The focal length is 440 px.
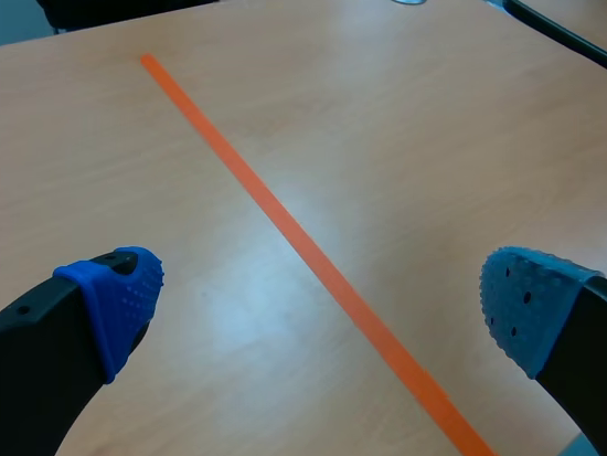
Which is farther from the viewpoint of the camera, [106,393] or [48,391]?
[106,393]

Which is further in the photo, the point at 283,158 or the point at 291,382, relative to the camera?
the point at 283,158

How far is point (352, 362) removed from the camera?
32.1 centimetres

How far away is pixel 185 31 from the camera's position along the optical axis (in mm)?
575

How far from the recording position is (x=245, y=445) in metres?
0.276

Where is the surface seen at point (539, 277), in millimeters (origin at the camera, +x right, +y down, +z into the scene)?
(50, 11, 93)

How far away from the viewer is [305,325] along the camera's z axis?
33.6 cm

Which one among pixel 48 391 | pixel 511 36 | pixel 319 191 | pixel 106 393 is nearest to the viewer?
pixel 48 391

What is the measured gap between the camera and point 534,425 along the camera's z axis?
0.309 m

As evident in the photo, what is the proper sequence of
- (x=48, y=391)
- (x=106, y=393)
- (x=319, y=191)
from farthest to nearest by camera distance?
(x=319, y=191), (x=106, y=393), (x=48, y=391)

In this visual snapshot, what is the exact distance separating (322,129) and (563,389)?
1.382ft

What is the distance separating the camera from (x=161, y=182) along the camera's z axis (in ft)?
1.338

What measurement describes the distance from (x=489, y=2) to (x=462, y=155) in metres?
0.406

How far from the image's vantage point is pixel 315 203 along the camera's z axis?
0.416m

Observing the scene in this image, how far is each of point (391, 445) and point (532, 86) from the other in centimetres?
51.8

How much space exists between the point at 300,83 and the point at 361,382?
366 mm

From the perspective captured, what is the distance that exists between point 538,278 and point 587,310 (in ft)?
0.040

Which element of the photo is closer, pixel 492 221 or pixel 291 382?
pixel 291 382

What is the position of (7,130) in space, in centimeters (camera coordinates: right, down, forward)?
(-29.8, -9.8, 42.6)

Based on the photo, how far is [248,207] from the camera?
40.3 cm

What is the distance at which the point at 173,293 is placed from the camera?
13.34 inches

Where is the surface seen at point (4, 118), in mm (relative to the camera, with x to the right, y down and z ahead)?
(-307, -113, 435)

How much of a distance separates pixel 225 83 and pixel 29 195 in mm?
250
